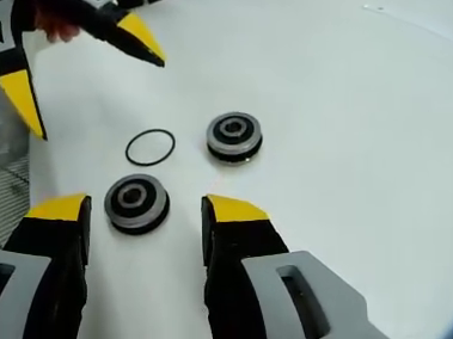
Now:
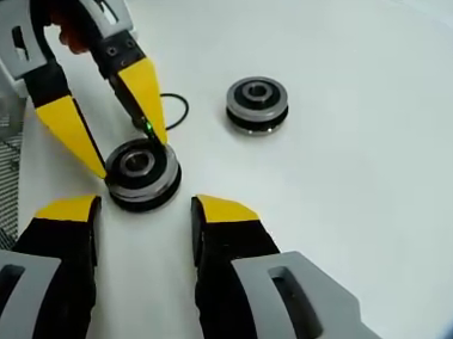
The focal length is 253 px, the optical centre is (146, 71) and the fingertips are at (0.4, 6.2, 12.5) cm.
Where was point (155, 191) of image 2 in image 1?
[147, 218]
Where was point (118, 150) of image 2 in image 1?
[116, 185]
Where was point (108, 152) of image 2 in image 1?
[106, 186]
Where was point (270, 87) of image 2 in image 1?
[245, 122]
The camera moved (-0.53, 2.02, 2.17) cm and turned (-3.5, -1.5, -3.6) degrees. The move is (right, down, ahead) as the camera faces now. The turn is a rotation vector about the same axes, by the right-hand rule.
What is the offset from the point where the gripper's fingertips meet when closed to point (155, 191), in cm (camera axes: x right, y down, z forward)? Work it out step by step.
Match in image 1: (147, 218)
Lens distortion: too large to triangulate
Depth by eye ≈ 11.5 cm
Right of the camera ≈ 0.4 cm
Down from the camera ≈ 5.9 cm
From the fingertips = (right, down, depth) − fingertips = (0.4, 5.9, 11.5) − (0.4, 6.2, 12.5) = (0.0, -0.3, -1.0) cm
Between the fingers? yes
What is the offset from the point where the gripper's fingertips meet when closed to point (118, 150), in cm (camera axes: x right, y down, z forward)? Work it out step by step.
Match in image 1: (116, 185)
Lens distortion: too large to triangulate
Depth by eye ≈ 14.1 cm
Right of the camera ≈ -1.6 cm
Down from the camera ≈ 4.6 cm
From the fingertips = (right, down, depth) − fingertips = (-1.6, 4.6, 14.1) − (0.4, 6.2, 12.5) = (-2.0, -1.6, 1.6) cm
Between the fingers? no
